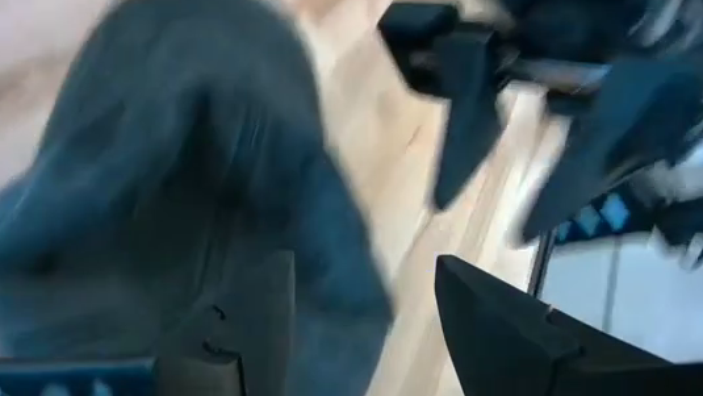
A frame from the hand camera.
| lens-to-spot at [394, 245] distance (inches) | 14.5 |
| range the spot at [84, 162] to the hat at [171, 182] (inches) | 1.8 |
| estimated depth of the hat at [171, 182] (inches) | 9.8 |
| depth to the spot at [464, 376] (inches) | 3.6 |
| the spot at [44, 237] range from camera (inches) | 7.8 |
